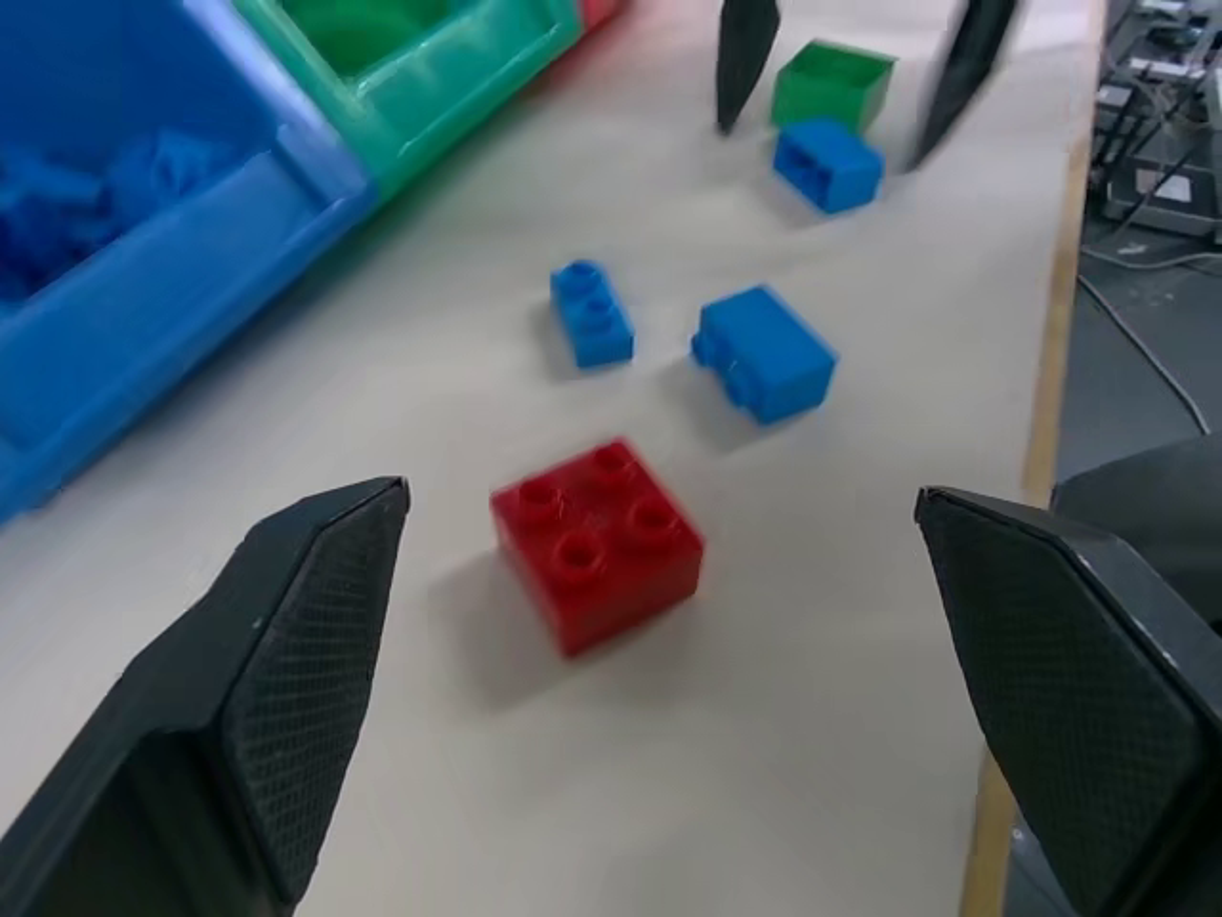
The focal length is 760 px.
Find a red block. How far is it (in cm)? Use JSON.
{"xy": [594, 539], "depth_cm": 14.0}
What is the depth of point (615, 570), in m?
0.141
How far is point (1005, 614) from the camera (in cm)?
8.2
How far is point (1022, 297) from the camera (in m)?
0.209
